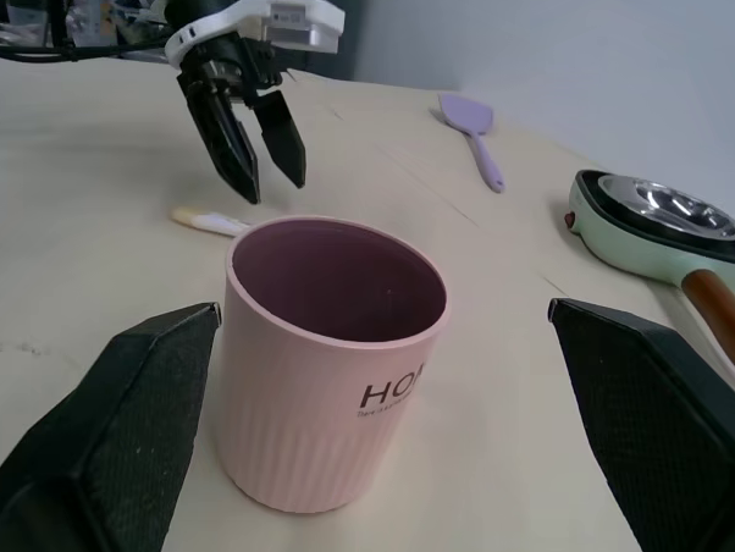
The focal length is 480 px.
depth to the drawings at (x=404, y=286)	No drawings in this image.
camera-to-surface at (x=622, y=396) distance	7.6 cm.
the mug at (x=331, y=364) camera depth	14.8 cm.
